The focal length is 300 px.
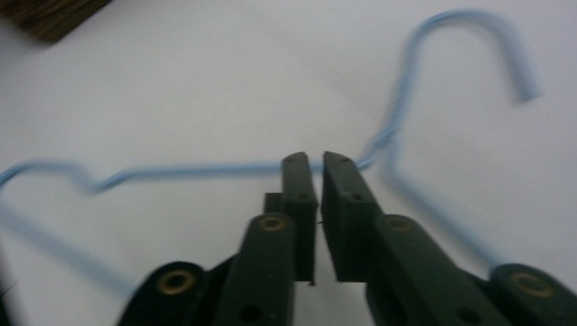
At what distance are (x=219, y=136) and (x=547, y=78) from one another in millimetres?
164

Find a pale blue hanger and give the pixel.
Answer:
(418, 38)

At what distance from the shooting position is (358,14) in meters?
0.170

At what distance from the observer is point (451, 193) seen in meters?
0.130

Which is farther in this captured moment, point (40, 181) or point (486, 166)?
point (40, 181)

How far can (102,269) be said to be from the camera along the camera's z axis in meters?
0.145

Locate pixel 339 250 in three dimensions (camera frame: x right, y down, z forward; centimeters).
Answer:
(1.3, 2.2, 7.5)

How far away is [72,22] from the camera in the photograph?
0.668ft

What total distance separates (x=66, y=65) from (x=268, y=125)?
151mm

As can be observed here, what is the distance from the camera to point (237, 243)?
139mm

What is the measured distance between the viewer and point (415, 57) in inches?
6.10

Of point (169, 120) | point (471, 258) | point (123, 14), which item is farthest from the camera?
point (123, 14)

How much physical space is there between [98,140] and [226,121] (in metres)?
0.078

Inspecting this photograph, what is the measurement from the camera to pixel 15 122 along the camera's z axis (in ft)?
0.614

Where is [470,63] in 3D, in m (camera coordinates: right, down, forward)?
(0.093, -0.051, 0.149)

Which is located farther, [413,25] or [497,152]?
[413,25]

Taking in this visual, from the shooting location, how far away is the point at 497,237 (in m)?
0.121
